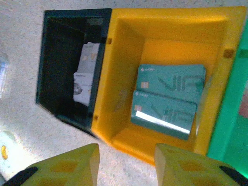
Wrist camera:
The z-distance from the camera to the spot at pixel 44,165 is 2.6 inches.
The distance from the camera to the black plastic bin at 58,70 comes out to 9.9 inches.
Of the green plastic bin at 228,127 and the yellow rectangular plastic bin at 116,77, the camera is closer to the green plastic bin.
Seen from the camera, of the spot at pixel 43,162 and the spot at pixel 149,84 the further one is the spot at pixel 149,84.
